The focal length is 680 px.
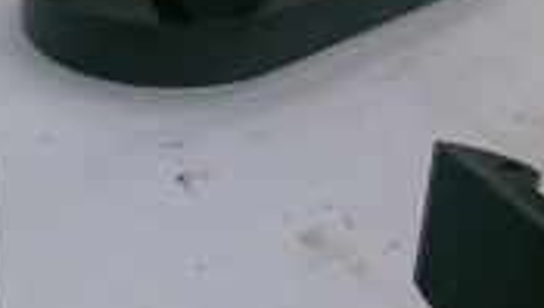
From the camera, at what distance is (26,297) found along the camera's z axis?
18.9 cm

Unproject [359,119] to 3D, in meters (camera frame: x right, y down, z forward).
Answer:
(0.034, -0.014, 0.287)

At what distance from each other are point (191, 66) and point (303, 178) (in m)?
0.074

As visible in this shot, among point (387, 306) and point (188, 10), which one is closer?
point (387, 306)

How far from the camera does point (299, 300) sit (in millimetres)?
204

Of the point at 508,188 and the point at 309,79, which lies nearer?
the point at 508,188

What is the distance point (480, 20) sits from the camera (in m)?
0.380

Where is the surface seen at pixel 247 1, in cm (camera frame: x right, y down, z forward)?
(-1.4, -7.8, 35.4)

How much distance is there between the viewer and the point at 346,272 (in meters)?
0.216

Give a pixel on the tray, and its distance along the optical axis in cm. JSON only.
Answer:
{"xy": [265, 42], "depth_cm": 29.8}

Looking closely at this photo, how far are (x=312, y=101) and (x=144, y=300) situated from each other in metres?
0.131

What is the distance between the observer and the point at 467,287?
10.4 cm

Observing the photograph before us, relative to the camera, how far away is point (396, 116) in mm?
293

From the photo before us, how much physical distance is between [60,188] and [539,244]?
17.8 cm

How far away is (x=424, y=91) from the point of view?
0.311m

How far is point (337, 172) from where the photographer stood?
0.843ft

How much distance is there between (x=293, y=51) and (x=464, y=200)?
0.216 m

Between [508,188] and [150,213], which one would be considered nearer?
[508,188]
